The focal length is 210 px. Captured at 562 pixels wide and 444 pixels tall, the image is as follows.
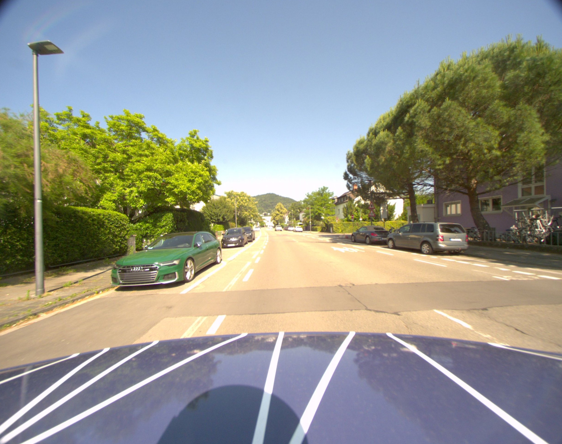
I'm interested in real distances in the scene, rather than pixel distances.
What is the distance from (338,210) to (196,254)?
48.4 m

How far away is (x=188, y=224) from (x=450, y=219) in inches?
985

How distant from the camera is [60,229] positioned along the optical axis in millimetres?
7209

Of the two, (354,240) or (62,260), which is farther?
(354,240)

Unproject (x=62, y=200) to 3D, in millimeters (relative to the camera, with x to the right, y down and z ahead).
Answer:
(-6966, -677, 6728)

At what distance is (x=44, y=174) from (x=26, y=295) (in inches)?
121

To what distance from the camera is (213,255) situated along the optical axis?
829 centimetres

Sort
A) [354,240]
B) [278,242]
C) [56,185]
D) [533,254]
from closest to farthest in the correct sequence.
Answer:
1. [56,185]
2. [533,254]
3. [354,240]
4. [278,242]

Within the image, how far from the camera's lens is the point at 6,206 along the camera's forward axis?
5.46 m

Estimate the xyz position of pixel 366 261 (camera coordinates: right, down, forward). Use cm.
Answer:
(386, 178, 935)

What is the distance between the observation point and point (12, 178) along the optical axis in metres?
4.73

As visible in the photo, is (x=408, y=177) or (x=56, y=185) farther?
(x=408, y=177)

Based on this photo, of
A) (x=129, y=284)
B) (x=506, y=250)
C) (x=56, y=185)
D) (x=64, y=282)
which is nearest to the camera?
(x=129, y=284)

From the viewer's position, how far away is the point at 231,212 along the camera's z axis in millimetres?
33058

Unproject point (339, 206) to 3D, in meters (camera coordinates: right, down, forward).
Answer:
(14.31, -3.73, 50.74)

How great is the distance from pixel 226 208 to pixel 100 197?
65.7ft

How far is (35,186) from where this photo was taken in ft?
18.4

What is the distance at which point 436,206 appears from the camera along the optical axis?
22.6 meters

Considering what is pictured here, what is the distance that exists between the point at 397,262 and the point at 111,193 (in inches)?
658

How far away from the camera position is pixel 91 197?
6.38 m

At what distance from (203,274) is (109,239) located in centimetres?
511

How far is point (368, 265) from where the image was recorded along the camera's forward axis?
8476 mm
